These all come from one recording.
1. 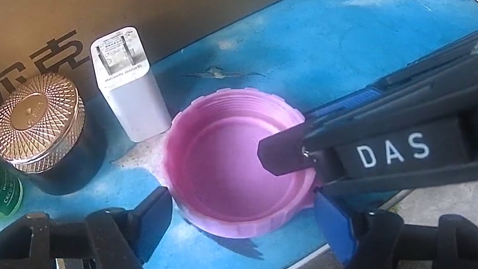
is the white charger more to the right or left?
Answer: Left
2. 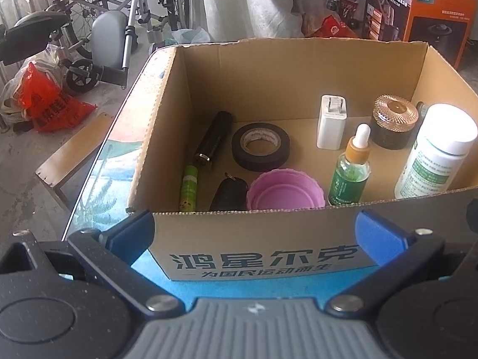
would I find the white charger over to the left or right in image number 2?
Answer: Right
